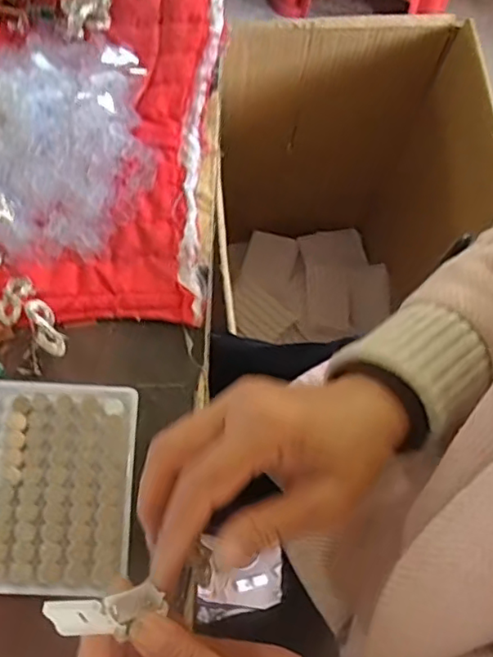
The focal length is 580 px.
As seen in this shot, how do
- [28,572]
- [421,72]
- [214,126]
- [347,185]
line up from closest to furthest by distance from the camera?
[28,572], [214,126], [421,72], [347,185]

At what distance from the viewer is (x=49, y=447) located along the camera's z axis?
0.34 metres

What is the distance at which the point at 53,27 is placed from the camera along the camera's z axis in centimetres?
47.3

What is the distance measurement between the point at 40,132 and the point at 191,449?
280 millimetres

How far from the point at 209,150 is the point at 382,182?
0.61 metres

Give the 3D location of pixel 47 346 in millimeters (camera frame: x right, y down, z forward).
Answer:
(-127, 12, 364)

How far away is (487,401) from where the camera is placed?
0.26 meters

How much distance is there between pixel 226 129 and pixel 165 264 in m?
0.60

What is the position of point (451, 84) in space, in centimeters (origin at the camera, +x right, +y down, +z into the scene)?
(26.9, -31.1, 88.9)

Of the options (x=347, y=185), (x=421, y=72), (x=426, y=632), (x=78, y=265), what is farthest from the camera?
(x=347, y=185)

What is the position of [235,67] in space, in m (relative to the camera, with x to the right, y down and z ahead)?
(-0.019, -0.332, 0.859)

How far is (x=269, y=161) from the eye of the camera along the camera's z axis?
100.1 cm

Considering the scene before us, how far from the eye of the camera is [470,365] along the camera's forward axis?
31.2 cm

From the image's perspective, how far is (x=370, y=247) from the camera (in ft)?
3.61

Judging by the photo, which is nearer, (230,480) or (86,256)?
(230,480)

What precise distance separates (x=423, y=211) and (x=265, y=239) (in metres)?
0.28

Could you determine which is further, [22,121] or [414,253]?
[414,253]

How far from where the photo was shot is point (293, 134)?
0.95 meters

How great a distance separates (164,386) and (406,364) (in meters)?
0.16

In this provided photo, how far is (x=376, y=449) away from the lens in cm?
27.6

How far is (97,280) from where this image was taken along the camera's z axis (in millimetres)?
398

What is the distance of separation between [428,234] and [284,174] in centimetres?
26.5

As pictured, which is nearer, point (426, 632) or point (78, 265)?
point (426, 632)
